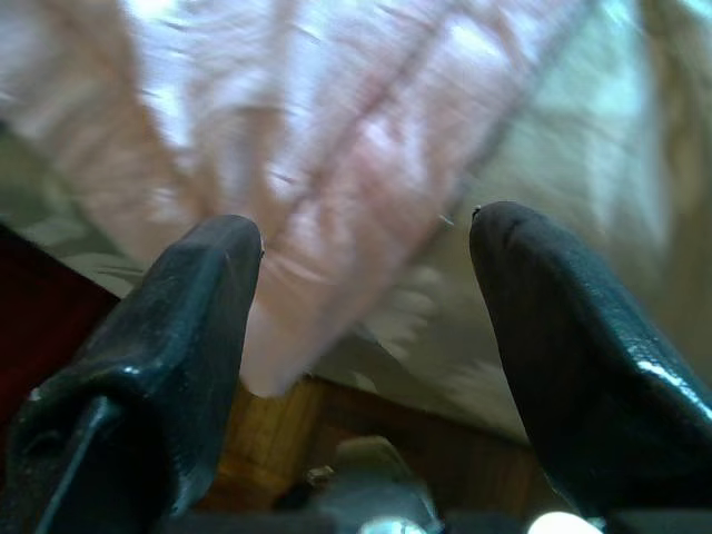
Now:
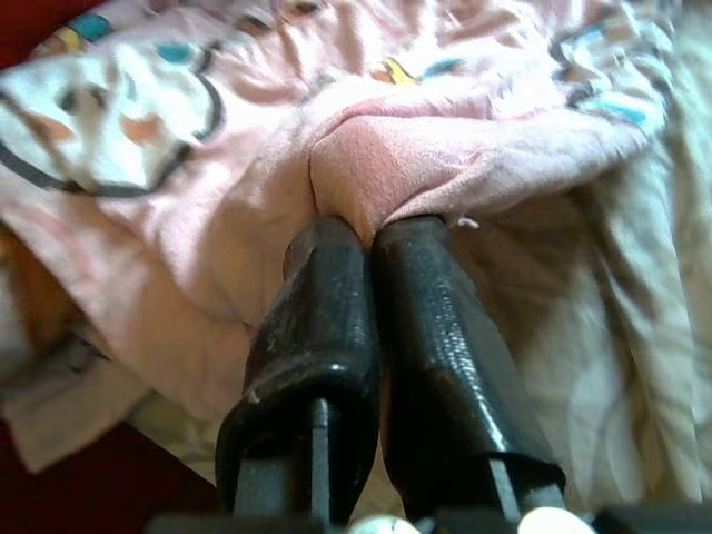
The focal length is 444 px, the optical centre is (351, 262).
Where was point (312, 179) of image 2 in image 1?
moved
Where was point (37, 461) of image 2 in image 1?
out of view
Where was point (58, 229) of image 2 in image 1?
out of view
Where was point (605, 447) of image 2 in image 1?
[619, 176]
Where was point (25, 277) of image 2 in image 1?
out of view
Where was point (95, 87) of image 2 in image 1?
out of view
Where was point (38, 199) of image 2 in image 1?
out of view
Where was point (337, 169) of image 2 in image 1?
moved
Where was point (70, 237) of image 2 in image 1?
out of view
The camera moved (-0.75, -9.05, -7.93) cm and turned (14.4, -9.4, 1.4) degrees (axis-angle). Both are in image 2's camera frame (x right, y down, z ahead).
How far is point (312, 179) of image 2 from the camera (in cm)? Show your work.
In image 1: it moved, so can't triangulate
Estimated depth ~ 10.7 cm
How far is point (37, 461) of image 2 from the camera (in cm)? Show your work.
In image 1: out of view, so can't triangulate
Estimated depth ~ 33.1 cm
